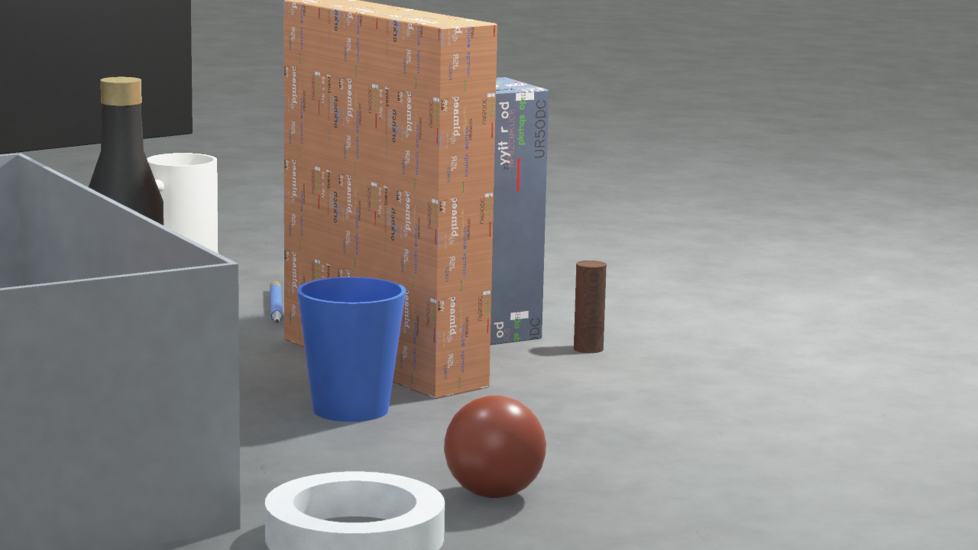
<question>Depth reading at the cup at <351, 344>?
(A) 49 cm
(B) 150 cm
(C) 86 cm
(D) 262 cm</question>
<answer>(B) 150 cm</answer>
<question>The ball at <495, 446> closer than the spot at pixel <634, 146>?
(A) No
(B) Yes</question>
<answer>(B) Yes</answer>
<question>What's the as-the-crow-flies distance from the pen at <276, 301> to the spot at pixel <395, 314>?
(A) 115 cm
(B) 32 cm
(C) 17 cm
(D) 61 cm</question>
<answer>(B) 32 cm</answer>
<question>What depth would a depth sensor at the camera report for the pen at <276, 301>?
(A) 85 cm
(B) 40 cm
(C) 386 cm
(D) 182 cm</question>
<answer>(D) 182 cm</answer>
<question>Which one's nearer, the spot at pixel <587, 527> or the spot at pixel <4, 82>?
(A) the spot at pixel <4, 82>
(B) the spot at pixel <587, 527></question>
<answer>(B) the spot at pixel <587, 527></answer>
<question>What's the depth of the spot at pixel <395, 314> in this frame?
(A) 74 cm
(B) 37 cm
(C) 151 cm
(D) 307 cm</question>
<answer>(C) 151 cm</answer>
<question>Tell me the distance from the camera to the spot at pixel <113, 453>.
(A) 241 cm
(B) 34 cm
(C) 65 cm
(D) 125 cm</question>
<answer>(D) 125 cm</answer>
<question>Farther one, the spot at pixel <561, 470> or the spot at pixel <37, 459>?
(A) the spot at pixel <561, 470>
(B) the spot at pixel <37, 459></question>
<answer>(A) the spot at pixel <561, 470></answer>
